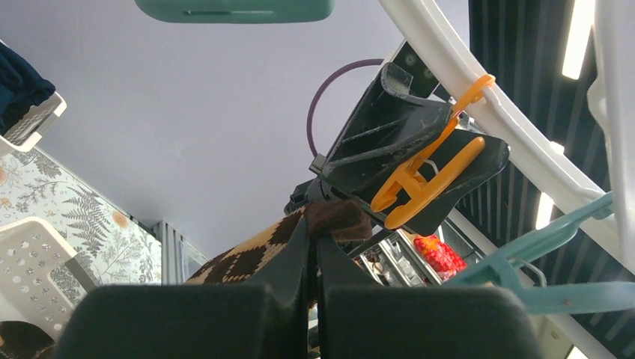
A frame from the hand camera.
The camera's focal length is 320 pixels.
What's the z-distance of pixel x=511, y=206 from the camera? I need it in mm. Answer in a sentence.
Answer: The scene depth at pixel x=511, y=206 is 3374 millimeters.
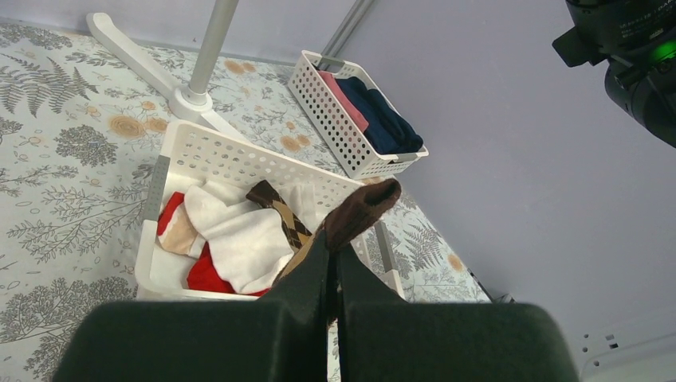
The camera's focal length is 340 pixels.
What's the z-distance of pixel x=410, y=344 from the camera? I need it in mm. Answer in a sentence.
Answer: The scene depth at pixel x=410, y=344 is 32 millimeters.
